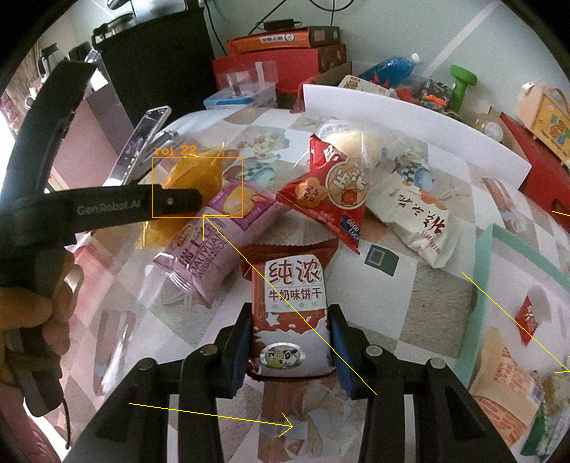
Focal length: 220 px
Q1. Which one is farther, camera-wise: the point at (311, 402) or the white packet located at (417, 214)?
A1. The white packet located at (417, 214).

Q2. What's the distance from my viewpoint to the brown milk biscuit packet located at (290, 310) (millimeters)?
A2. 107 millimetres.

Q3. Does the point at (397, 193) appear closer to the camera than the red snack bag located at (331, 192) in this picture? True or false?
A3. False.

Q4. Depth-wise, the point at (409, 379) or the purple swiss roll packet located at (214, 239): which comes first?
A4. The point at (409, 379).

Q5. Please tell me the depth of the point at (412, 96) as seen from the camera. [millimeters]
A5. 318 millimetres.

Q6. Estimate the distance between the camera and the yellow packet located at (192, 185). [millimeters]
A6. 159 millimetres.

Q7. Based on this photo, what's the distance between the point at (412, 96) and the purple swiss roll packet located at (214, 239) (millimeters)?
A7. 474 millimetres.

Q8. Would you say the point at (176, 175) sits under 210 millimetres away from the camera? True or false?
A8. True.

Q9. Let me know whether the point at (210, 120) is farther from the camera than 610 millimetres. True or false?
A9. False.

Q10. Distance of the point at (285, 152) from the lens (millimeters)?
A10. 236 millimetres.

